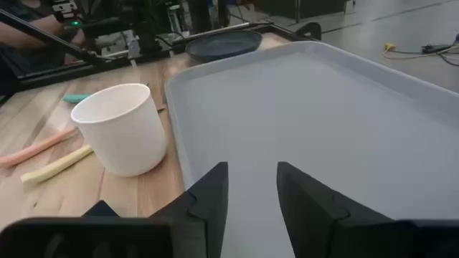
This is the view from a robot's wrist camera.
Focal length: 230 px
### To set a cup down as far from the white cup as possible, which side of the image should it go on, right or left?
right

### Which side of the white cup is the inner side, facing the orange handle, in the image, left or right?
left

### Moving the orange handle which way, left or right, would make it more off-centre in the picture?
left

